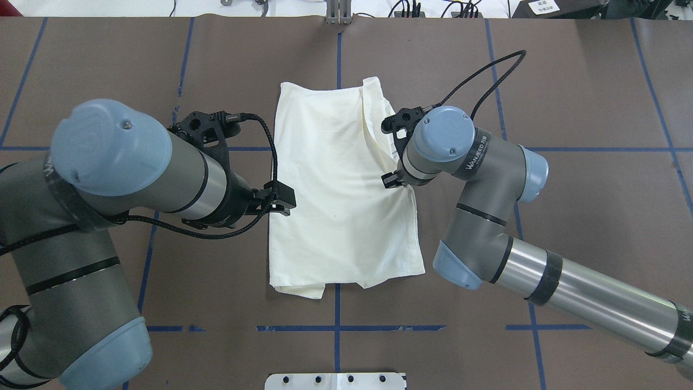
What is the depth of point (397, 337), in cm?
75.5
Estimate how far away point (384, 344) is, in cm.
74.8
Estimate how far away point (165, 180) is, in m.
0.331
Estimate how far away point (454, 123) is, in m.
0.515
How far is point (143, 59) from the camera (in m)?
0.984
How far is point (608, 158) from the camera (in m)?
0.896
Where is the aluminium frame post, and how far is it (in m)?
(338, 12), 0.991 m
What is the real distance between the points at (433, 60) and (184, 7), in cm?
79.9
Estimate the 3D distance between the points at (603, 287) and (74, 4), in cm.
155.6
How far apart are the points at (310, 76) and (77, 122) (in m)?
0.733
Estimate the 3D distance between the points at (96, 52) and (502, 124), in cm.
105.4
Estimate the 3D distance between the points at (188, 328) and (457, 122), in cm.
63.9
